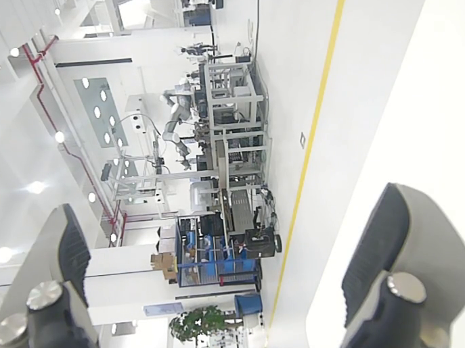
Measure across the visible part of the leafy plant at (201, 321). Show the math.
True size ≈ 111.9 cm
Endpoints: (170, 332), (223, 314)
Apparent size = √((223 − 170)² + (332 − 314)²) = 56 px
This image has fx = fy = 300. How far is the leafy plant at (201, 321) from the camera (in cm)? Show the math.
Depth = focal length × true size / apparent size = 300 × 111.9 / 56 = 599.5 cm
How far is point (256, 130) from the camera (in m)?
4.439
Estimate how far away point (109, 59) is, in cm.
576.4
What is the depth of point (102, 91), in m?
6.147
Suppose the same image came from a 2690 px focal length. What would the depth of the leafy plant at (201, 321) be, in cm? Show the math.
Depth = focal length × true size / apparent size = 2690 × 111.9 / 56 = 5375.2 cm
